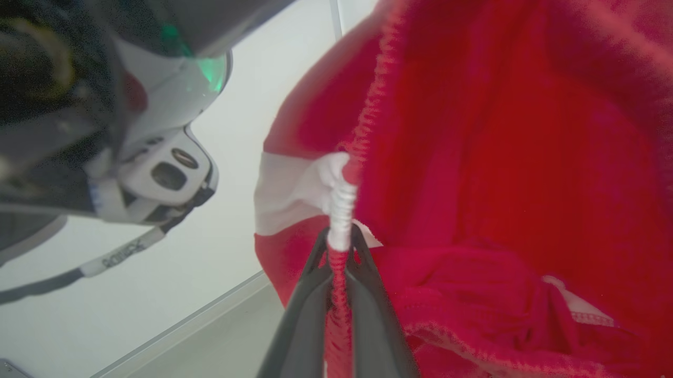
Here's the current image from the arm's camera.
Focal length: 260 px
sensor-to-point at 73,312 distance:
57 centimetres
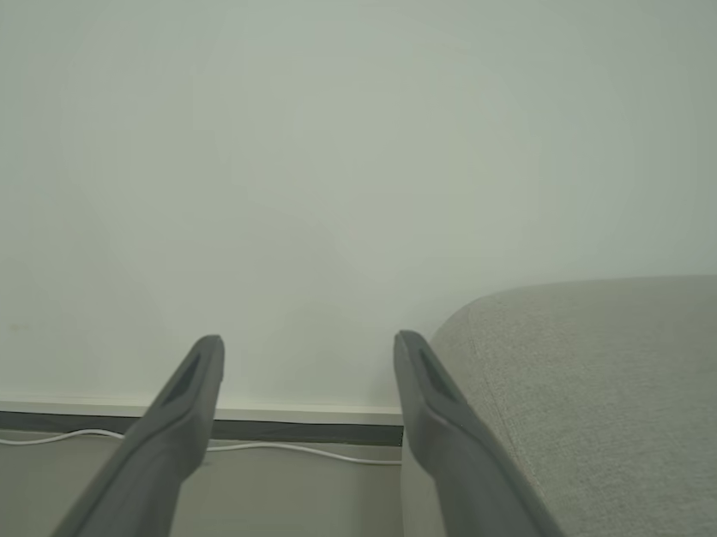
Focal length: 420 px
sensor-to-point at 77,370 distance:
58 centimetres
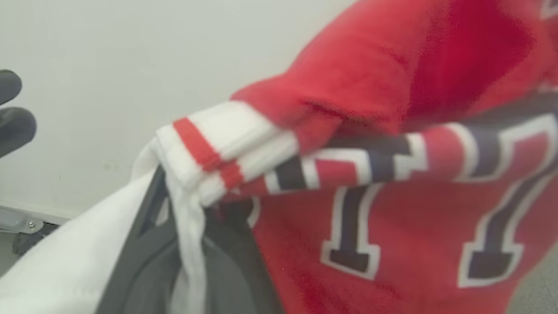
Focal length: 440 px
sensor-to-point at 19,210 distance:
87 centimetres
